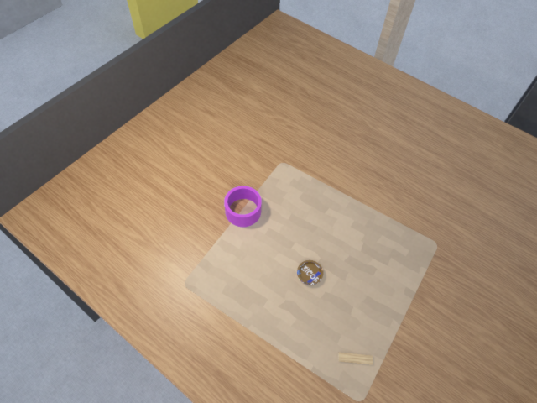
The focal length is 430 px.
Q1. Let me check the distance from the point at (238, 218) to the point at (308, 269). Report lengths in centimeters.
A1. 20.5

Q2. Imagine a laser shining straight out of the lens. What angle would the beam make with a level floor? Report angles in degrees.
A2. 57

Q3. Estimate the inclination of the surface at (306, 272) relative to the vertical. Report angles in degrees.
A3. 90

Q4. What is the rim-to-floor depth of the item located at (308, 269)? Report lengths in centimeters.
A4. 0.8

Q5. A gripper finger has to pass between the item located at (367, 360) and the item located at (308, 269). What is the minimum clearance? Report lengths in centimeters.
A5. 15.6

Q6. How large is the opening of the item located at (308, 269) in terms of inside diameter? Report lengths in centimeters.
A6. 5.3

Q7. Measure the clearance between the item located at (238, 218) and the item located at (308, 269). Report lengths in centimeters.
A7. 15.7

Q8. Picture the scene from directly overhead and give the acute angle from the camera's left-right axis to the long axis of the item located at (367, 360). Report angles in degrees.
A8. 5

